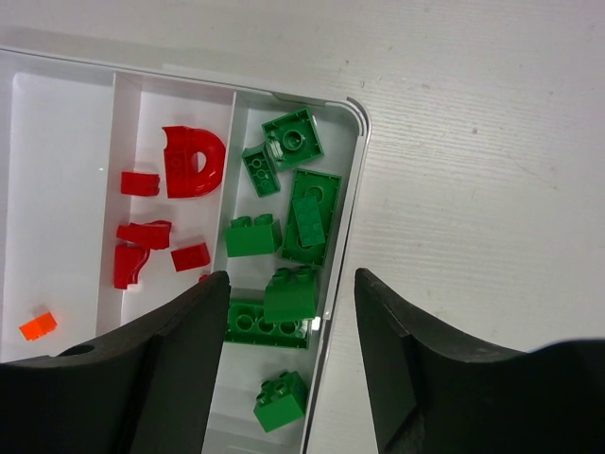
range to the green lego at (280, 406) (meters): 0.257
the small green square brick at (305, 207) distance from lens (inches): 9.6
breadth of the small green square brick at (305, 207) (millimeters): 15
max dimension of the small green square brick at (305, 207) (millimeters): 31
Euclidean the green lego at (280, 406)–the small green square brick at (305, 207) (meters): 0.138
